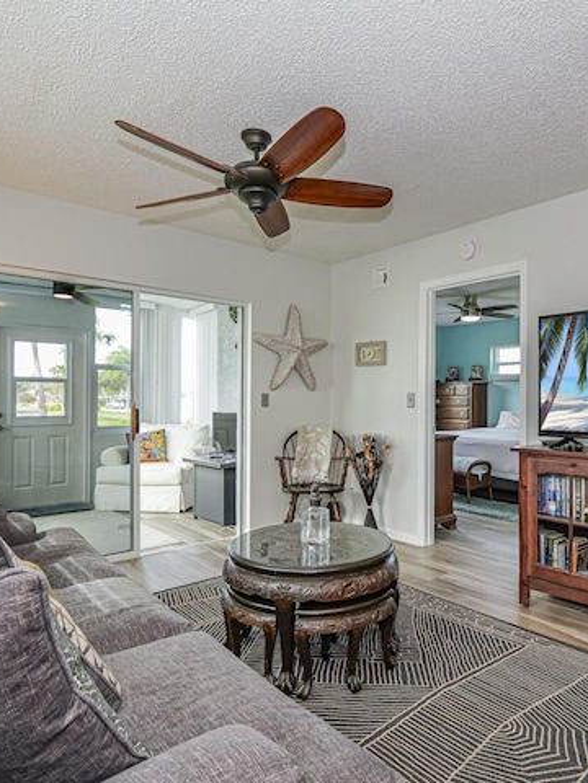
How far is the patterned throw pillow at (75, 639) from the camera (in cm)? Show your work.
Opposite edges: (19, 561), (119, 708)
Physical size ≈ 33.0 cm
Apparent size = √((119 − 19)² + (708 − 561)²) = 178 px
Focal length ≈ 530 px
Distance = focal length × physical size ÷ apparent size = 530 × 33.0 ÷ 178 = 98.3 cm
